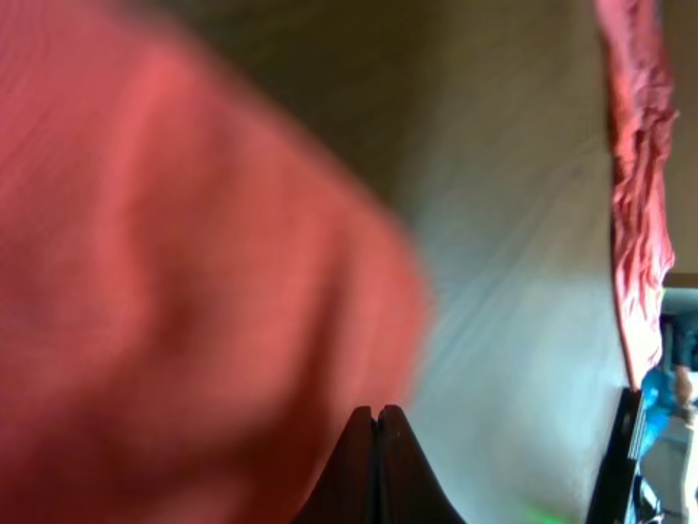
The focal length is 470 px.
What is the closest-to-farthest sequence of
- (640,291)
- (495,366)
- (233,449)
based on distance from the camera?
(233,449), (495,366), (640,291)

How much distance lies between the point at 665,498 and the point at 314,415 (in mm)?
3008

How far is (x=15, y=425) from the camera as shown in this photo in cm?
10.4

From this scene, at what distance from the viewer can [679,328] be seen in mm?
2074

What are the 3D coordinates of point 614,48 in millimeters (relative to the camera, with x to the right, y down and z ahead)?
(260, -209, 441)

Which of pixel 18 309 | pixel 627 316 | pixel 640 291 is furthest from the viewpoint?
pixel 640 291

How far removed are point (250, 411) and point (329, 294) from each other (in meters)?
0.04

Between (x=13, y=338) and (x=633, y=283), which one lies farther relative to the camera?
(x=633, y=283)

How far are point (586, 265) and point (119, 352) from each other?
0.39 m

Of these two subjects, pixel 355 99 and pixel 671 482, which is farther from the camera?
pixel 671 482

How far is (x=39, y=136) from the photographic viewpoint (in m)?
0.10

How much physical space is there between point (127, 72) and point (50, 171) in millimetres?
29

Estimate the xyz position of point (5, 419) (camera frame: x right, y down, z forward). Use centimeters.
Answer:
(-7.1, 3.3, 10.2)

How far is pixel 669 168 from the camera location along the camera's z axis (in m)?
0.72

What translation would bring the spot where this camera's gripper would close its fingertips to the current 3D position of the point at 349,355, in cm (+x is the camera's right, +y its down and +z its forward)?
(-0.5, 0.0, 7.7)

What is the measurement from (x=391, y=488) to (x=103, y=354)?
0.08 meters

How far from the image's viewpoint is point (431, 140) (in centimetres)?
20.9

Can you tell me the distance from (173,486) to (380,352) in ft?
0.28

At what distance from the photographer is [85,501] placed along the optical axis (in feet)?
0.37

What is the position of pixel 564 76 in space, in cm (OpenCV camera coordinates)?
(16.5, -14.2, 34.8)

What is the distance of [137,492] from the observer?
0.12 meters

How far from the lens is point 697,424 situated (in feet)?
7.90

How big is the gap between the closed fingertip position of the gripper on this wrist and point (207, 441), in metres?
0.06

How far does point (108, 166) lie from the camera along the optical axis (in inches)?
4.42

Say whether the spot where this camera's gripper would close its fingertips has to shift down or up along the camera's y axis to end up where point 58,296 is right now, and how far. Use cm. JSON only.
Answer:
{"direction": "up", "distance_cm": 2.7}

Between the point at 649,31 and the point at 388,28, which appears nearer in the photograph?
the point at 388,28

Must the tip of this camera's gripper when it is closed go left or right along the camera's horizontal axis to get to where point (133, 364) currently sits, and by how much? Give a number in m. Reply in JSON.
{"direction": "left", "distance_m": 0.059}
